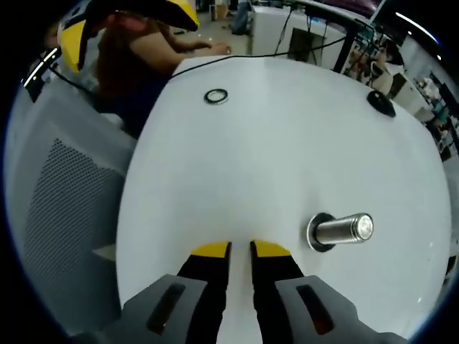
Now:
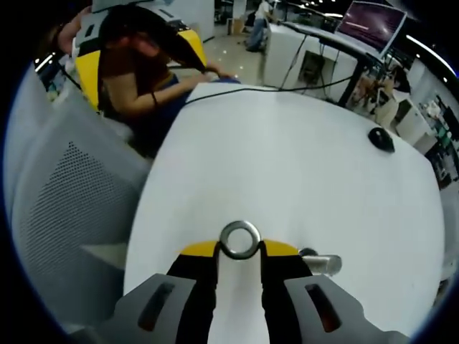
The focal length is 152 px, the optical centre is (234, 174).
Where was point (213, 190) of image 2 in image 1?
[206, 158]
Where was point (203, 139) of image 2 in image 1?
[191, 108]
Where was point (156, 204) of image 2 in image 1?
[144, 182]
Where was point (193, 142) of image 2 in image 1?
[181, 113]
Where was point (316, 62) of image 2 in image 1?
[305, 40]
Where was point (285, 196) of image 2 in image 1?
[289, 157]
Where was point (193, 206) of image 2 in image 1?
[184, 178]
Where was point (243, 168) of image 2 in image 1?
[238, 130]
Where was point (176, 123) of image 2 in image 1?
[162, 98]
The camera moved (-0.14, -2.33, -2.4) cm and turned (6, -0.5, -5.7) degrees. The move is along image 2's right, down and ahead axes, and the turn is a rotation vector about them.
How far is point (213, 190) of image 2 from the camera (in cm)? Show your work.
In image 1: (206, 158)
Lens distortion: small
Without the rotation = (206, 158) rotated by (-6, 0.5, 5.7) degrees = (208, 171)
Parallax in y = 171 - 190 = -19 px
Pixels from centre = 171 - 174 = -3 px
Depth = (focal length * move down - pixels from centre * move ahead) / parallax = (152 * (-2.33) - (-3) * (-2.4)) / (-19) = (-354.16 - 7.2) / (-19) = -361.36 / (-19) = 19.0 cm
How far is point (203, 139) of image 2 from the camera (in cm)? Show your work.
In image 1: (191, 108)
Lens distortion: too large to triangulate
Depth by eye ≈ 22.4 cm
